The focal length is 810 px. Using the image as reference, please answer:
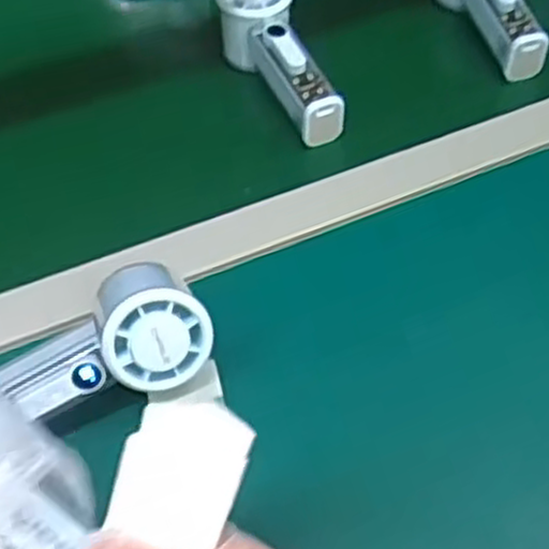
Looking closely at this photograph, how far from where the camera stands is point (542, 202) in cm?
98.3

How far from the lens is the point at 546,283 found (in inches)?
41.49

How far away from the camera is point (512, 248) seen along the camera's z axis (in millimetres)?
1063

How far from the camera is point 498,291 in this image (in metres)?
1.132

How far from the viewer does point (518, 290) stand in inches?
43.45

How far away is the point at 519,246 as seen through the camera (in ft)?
3.445
